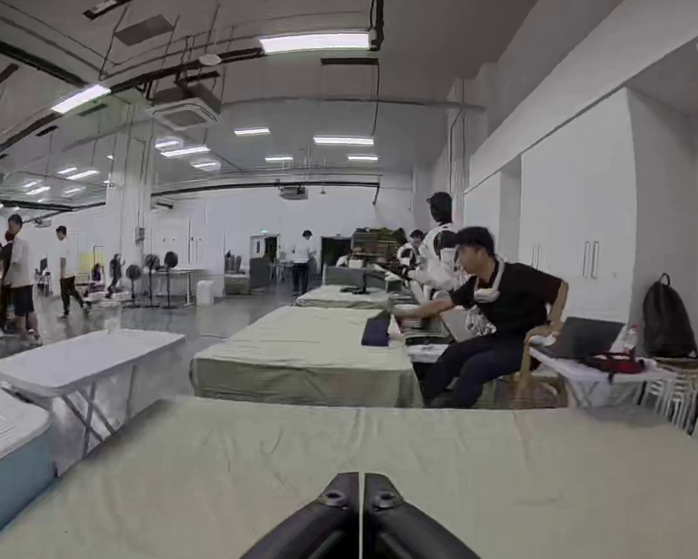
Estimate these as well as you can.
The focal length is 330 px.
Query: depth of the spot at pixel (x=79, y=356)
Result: Around 0.763 meters.
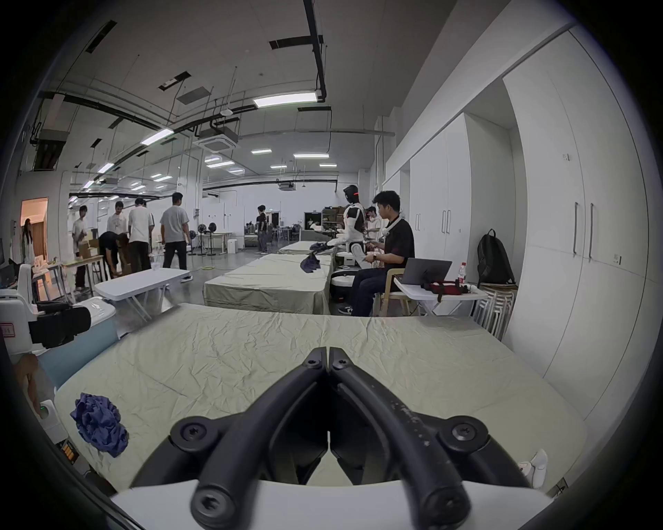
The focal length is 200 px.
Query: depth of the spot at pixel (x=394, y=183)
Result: Around 4.195 meters.
